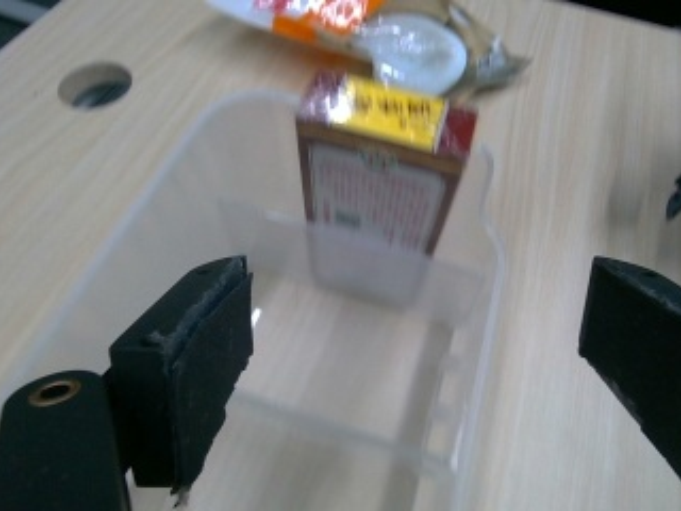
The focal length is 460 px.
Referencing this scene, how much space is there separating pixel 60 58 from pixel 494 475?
0.408 meters

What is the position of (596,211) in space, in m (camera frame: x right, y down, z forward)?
(0.167, -0.028, 0.288)

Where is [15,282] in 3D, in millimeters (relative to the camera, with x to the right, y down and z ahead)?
(-178, 15, 268)

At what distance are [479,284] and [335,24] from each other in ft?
0.736

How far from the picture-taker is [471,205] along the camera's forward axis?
21.4 centimetres

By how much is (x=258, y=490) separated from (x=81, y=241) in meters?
0.176

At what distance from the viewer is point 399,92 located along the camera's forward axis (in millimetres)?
163

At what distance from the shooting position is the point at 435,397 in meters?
0.230

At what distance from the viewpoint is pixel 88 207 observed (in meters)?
0.294

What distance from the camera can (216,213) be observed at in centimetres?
23.0

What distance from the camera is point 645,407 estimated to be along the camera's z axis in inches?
3.05

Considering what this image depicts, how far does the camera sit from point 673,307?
2.81 inches

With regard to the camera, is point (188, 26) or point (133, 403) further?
point (188, 26)

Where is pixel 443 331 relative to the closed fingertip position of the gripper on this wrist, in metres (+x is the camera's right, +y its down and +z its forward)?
(0.038, 0.033, 0.135)

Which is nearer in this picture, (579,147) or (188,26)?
(579,147)

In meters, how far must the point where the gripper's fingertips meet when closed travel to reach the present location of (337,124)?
0.070

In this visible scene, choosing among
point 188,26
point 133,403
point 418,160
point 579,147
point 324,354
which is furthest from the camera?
point 188,26

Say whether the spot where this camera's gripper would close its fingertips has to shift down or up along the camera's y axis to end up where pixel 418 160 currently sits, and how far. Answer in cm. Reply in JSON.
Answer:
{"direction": "up", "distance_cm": 4.0}

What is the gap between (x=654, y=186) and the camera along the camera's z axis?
29.8 cm

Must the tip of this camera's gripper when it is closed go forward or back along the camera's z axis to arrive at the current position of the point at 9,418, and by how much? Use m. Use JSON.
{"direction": "back", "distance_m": 0.052}

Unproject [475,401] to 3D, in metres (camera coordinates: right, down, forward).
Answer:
(0.054, 0.058, 0.180)

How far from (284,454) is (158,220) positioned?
0.120 metres

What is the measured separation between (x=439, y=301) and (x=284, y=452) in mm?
103

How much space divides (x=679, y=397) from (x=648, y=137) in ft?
1.055

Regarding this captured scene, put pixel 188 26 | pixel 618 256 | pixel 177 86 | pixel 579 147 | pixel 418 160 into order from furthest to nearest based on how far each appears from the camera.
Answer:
pixel 188 26 → pixel 177 86 → pixel 579 147 → pixel 618 256 → pixel 418 160

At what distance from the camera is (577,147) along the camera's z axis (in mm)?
314

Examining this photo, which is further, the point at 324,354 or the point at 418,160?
the point at 324,354
